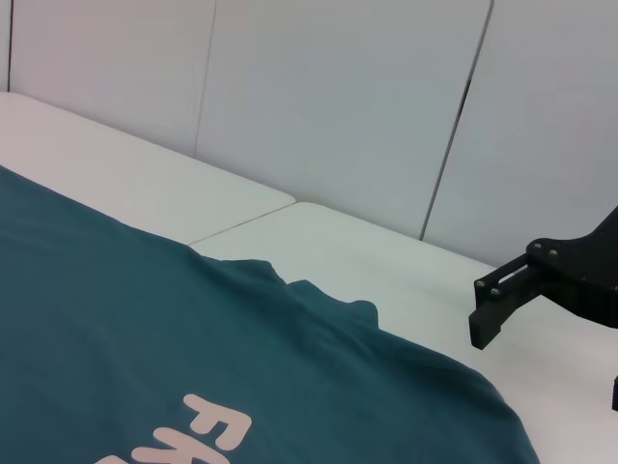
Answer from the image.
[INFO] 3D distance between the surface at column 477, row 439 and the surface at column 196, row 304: 9 inches
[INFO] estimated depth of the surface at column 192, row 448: 13 inches
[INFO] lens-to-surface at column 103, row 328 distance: 17 inches
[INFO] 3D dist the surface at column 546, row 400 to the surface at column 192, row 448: 12 inches
